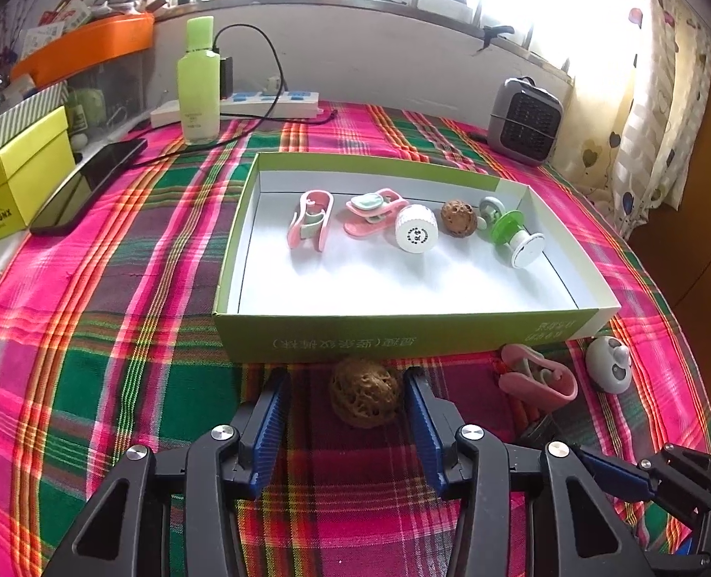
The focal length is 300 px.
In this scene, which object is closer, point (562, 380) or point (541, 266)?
point (562, 380)

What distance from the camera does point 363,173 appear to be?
0.713 feet

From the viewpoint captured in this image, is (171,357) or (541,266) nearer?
(171,357)

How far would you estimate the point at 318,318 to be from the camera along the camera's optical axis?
0.11 meters

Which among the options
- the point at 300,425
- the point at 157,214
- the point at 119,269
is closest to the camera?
the point at 300,425

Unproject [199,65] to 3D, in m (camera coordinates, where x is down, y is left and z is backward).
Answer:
(-0.235, 0.159, -0.216)

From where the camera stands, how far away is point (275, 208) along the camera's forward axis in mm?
204

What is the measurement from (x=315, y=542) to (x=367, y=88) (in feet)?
2.16

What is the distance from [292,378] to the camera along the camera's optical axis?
12.7 cm

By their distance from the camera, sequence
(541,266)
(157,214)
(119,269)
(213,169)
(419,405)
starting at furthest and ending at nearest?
(213,169)
(541,266)
(157,214)
(119,269)
(419,405)

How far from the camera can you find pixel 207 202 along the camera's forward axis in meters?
0.20

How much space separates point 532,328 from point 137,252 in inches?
9.60

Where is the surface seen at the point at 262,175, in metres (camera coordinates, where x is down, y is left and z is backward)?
(-0.085, 0.069, -0.205)

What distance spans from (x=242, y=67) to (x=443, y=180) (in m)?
0.49

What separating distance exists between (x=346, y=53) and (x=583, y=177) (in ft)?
2.05

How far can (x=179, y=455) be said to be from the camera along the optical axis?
0.07 m

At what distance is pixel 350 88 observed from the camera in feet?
1.65

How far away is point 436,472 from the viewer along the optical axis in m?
0.07

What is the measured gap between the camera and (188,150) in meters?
0.27

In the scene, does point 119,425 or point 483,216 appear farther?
point 483,216

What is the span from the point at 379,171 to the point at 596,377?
0.21m

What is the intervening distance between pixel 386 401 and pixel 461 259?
13.1 cm

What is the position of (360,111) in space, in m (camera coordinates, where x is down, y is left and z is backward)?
(-0.284, -0.009, -0.422)
